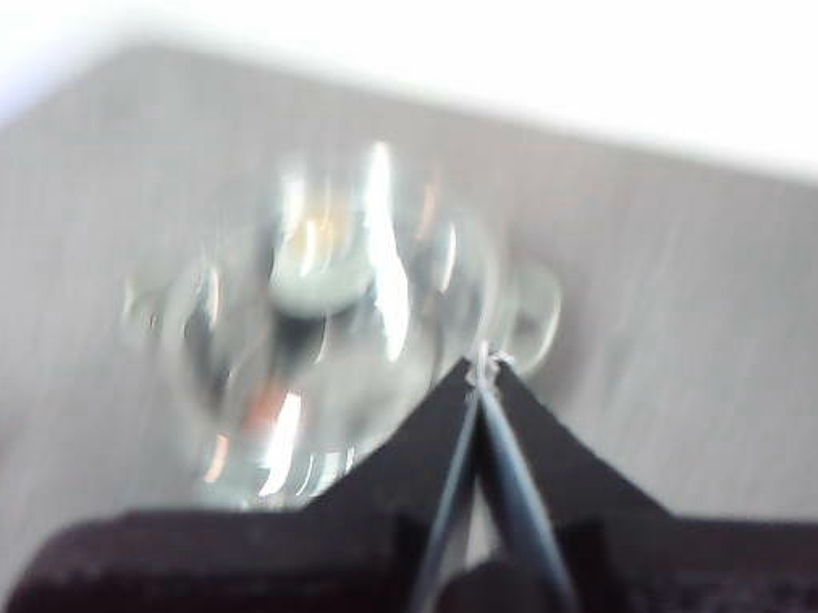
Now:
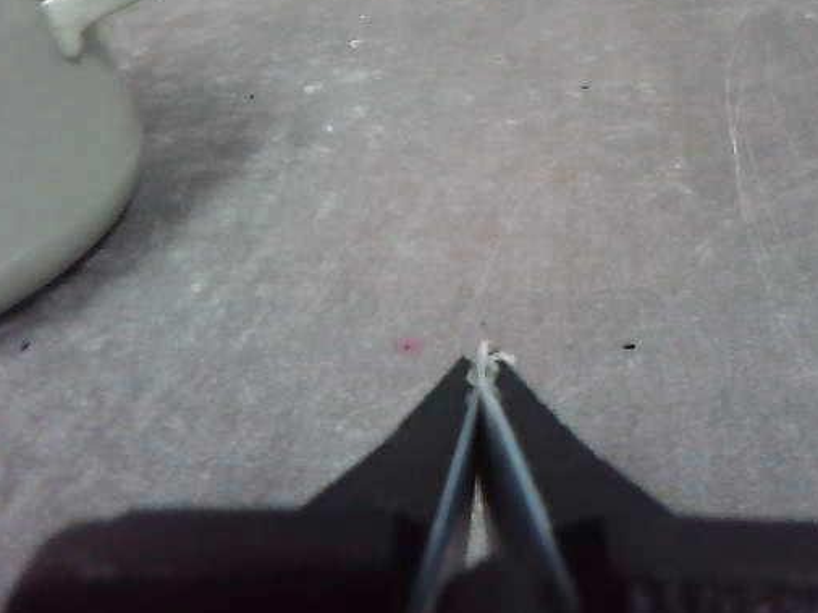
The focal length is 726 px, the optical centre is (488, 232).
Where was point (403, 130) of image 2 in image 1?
[685, 386]
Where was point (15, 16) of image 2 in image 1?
hidden
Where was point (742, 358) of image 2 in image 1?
out of view
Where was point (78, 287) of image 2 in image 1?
hidden
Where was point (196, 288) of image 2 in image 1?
hidden
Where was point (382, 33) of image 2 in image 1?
[686, 245]
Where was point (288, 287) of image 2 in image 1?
hidden
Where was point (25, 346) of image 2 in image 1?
hidden
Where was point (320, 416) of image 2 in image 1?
out of view
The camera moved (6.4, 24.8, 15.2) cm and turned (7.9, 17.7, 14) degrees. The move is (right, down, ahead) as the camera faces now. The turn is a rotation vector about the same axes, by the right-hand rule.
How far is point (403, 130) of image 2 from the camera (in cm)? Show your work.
Same point in image 1: (685, 386)
Lens distortion: small
Corrected for the turn = (685, 386) rotated by (-7.9, -17.7, -14) degrees = (504, 460)
Disparity in y = 460 - 130 = 330 px
Pixels from centre = 460 - 232 = 228 px
Depth = (focal length · move down - pixels from centre · move ahead) / disparity = (726 · 24.8 - 228 · 15.2) / 330 = (18004.8 - 3465.6) / 330 = 14539.2 / 330 = 44.1 cm
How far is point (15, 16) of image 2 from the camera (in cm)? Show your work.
Same point in image 1: hidden, so can't triangulate
Depth ≈ 27.6 cm
